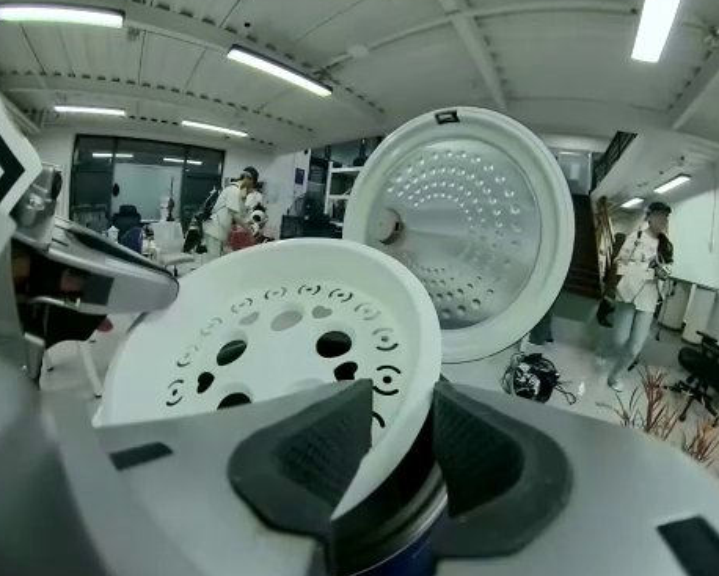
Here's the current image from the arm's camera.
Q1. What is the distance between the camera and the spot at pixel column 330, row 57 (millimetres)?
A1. Roughly 1926mm from the viewpoint.

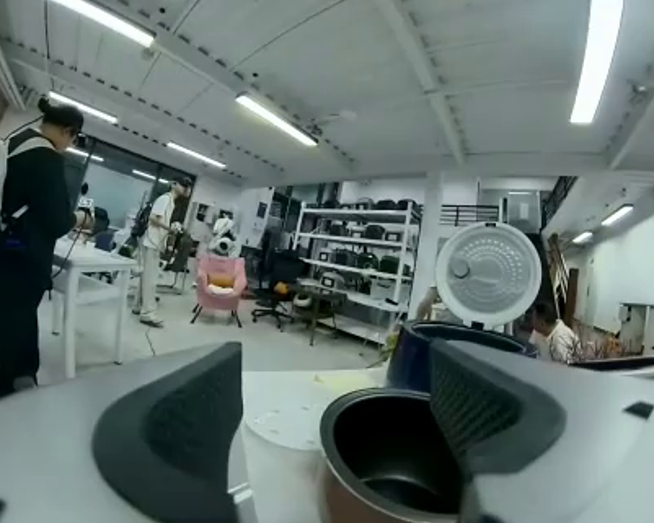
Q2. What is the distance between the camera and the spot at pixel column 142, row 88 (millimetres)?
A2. Roughly 2516mm from the viewpoint.

